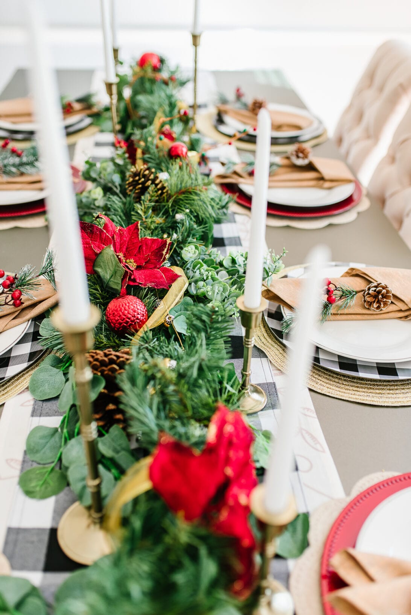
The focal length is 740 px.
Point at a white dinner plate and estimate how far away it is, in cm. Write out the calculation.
Position in the image: (305, 195)
Edge pixels: (238, 186), (350, 195)
Apparent span = sqrt((350 - 238)**2 + (195 - 186)**2) = 112 px
Physical span ~ 25.2 cm
Depth = focal length * physical span / apparent span = 740 * 25.2 / 112 = 166.5 cm
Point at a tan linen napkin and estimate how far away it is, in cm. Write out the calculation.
Position in the image: (296, 174)
Edge pixels: (214, 178), (350, 173)
Apparent span = sqrt((350 - 214)**2 + (178 - 173)**2) = 136 px
Physical span ~ 31.4 cm
Depth = focal length * physical span / apparent span = 740 * 31.4 / 136 = 170.9 cm
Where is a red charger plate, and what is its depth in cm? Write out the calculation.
Position in the image: (298, 210)
Edge pixels: (224, 192), (356, 204)
Apparent span = sqrt((356 - 224)**2 + (204 - 192)**2) = 133 px
Physical span ~ 29.1 cm
Depth = focal length * physical span / apparent span = 740 * 29.1 / 133 = 161.9 cm
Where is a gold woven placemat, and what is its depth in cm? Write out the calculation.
Position in the image: (240, 145)
Edge pixels: (195, 126), (323, 142)
Apparent span = sqrt((323 - 195)**2 + (142 - 126)**2) = 129 px
Physical span ~ 34.7 cm
Depth = focal length * physical span / apparent span = 740 * 34.7 / 129 = 199.1 cm
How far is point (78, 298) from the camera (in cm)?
87.8
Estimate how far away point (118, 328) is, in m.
1.158
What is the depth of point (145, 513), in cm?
89.2
